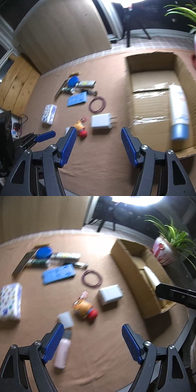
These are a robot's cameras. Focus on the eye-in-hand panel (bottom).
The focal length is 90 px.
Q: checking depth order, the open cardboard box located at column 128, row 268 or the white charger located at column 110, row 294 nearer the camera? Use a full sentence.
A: Of the open cardboard box located at column 128, row 268 and the white charger located at column 110, row 294, the lower depth value goes to the white charger.
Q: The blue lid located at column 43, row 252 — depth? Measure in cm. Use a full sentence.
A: Measured from the camera, the blue lid located at column 43, row 252 is 21.7 cm away.
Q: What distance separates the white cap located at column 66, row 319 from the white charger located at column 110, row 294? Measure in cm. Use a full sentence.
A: The distance of the white cap located at column 66, row 319 from the white charger located at column 110, row 294 is about 10.8 cm.
